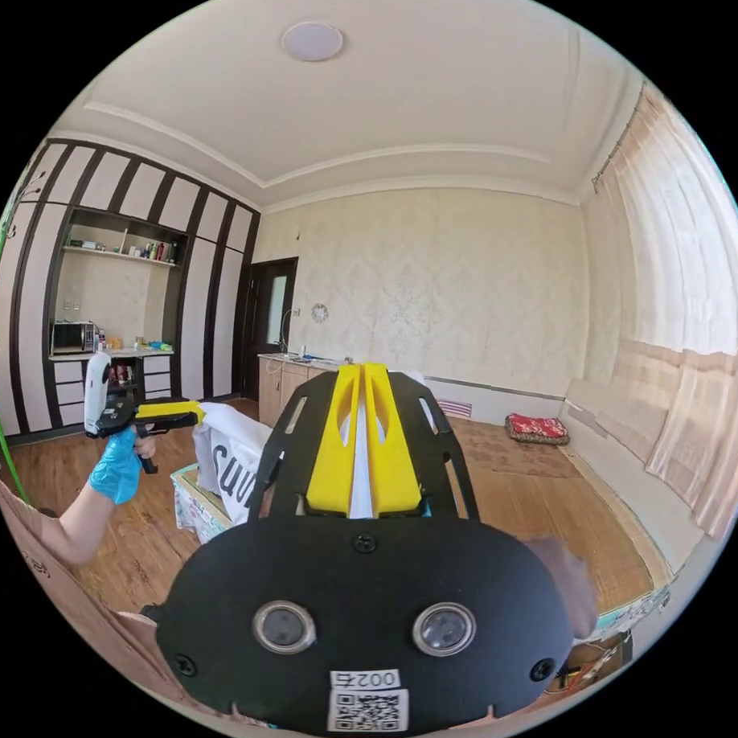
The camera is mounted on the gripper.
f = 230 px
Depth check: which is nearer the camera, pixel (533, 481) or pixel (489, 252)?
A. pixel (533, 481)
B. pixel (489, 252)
A
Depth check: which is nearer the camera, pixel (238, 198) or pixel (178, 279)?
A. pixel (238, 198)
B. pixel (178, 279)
B
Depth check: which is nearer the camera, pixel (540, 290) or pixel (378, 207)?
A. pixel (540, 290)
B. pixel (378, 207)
A
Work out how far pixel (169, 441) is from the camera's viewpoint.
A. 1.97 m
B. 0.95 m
A
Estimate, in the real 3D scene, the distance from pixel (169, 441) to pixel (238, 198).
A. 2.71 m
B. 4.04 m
B
